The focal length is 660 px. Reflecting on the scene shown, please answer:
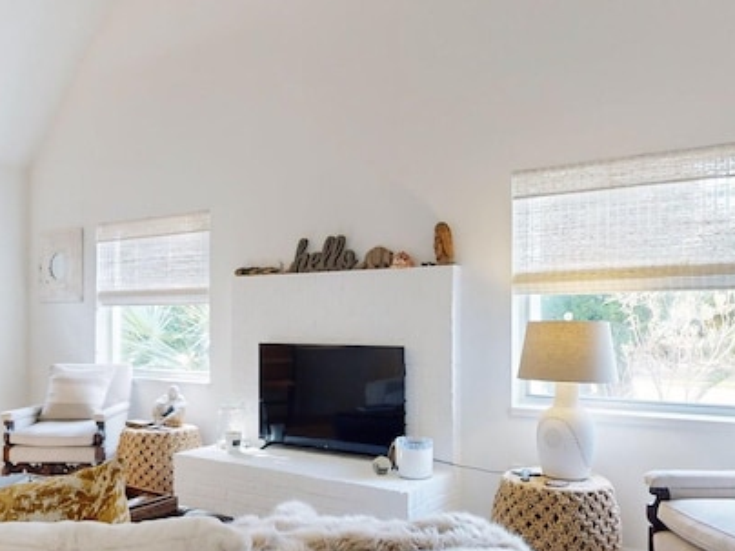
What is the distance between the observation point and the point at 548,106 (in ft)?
11.6

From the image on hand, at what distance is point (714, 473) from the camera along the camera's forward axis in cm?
269

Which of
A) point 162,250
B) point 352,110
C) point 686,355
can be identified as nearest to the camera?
point 686,355

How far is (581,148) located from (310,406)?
2109 mm

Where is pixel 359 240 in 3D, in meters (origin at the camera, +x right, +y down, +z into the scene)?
(-0.05, -0.20, 4.07)

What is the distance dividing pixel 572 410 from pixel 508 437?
1.97 feet

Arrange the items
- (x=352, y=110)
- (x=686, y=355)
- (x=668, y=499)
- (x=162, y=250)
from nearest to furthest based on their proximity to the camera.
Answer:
1. (x=668, y=499)
2. (x=686, y=355)
3. (x=352, y=110)
4. (x=162, y=250)

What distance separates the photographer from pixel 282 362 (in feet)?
13.7

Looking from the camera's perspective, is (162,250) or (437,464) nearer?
(437,464)

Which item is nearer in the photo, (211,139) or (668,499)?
(668,499)

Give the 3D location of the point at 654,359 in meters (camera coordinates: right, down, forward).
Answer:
(1.41, 0.42, 3.31)

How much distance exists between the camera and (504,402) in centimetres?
355

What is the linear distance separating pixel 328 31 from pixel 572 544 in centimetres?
325

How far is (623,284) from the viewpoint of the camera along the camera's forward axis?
329cm

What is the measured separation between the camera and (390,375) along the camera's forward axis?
3.77 metres

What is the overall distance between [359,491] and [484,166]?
1.86m

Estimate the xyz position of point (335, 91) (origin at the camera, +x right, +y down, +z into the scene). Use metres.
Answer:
(-0.20, -1.14, 4.23)

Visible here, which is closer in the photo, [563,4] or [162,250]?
[563,4]

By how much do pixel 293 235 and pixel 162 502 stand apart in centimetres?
197

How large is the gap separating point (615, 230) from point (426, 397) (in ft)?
4.31

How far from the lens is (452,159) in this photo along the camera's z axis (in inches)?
149

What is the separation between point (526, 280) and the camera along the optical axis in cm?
352

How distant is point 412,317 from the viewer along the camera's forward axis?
375cm
